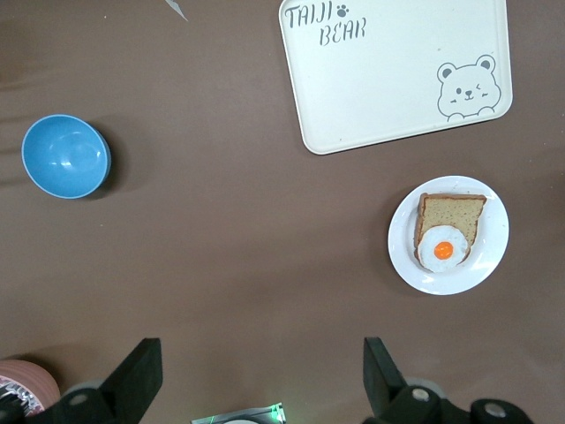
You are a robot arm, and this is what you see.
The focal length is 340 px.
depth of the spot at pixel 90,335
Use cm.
Estimated at 66.3 cm.
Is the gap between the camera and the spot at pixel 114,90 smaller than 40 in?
Yes
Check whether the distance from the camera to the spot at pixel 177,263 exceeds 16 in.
Yes
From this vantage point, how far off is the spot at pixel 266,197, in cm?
About 62.2 cm from the camera.
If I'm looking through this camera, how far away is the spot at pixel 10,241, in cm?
Approximately 62.4 cm.
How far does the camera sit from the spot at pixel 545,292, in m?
About 0.671 m from the camera.
